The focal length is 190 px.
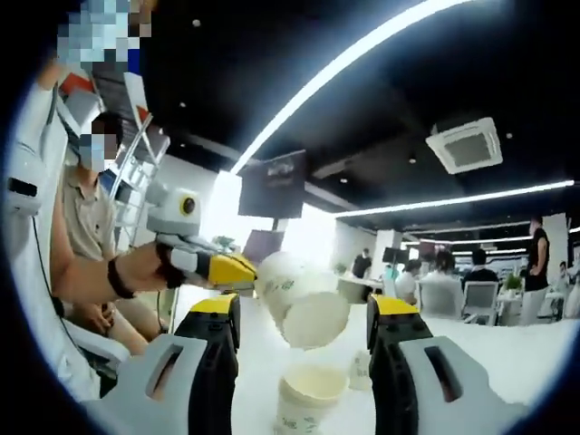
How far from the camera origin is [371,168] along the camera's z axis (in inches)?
142.63

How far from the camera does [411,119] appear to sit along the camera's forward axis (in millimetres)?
2115

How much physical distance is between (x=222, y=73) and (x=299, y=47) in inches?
46.29

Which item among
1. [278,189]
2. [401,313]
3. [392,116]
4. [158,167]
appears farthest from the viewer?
[158,167]

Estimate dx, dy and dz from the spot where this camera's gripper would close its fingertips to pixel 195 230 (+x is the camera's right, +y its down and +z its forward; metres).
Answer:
(-0.162, -0.027, 0.119)

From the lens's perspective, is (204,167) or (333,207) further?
(333,207)

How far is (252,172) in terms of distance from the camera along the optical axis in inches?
51.65

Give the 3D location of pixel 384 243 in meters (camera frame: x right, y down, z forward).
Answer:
(2.877, 1.111, 6.039)

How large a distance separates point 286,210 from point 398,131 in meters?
2.429

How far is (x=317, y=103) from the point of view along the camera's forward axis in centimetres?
243.7

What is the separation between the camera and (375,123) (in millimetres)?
2476

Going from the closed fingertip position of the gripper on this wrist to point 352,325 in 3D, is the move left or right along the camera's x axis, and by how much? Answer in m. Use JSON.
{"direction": "right", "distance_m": 0.207}

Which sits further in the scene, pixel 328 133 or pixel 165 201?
pixel 328 133

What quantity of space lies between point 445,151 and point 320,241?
4618 millimetres

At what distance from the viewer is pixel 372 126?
255.2 cm

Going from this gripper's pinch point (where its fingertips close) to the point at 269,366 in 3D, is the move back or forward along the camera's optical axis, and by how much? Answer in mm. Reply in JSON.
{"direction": "forward", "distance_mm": 161}

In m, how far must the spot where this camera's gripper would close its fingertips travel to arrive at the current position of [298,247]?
5.692

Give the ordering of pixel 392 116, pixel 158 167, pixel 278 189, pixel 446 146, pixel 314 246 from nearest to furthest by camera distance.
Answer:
pixel 278 189, pixel 446 146, pixel 392 116, pixel 158 167, pixel 314 246

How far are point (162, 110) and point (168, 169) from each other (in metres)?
2.022

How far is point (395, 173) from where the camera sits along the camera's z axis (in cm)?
349.8

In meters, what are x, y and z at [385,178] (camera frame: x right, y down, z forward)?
(1.831, -0.682, 3.799)

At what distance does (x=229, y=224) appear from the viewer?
4.964 m

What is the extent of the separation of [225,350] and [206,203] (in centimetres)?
539.3

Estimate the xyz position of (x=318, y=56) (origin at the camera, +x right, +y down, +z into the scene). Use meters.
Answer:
(0.207, -1.745, 1.647)

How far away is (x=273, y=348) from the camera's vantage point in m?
0.378

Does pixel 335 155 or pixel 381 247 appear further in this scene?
pixel 381 247

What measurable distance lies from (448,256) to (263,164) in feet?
5.491
